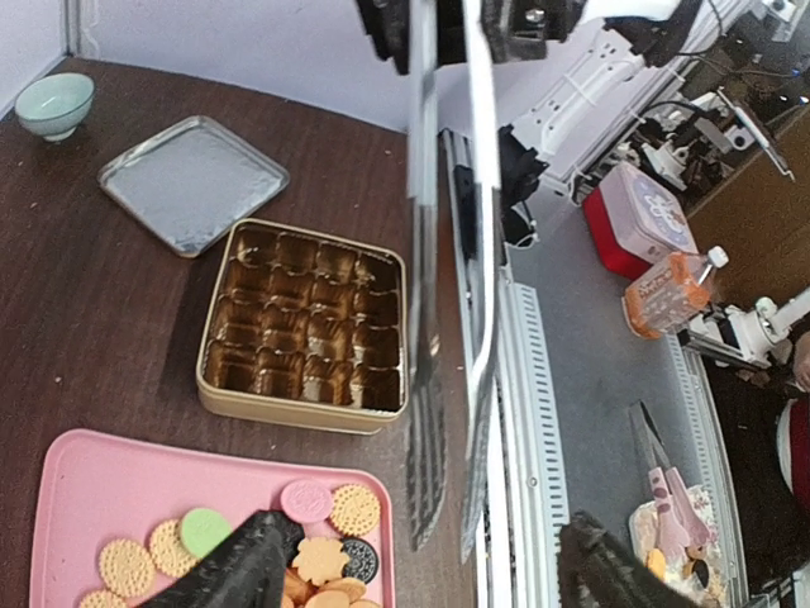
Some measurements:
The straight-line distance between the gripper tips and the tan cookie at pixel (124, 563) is 298 mm.
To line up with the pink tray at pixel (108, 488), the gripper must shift left.
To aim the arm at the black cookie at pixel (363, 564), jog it 47 mm to the left and 232 mm down.
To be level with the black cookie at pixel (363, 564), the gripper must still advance 140 mm.
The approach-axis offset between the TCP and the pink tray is 121 mm.
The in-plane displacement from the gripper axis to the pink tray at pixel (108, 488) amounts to 254 mm to the left and 151 mm down.
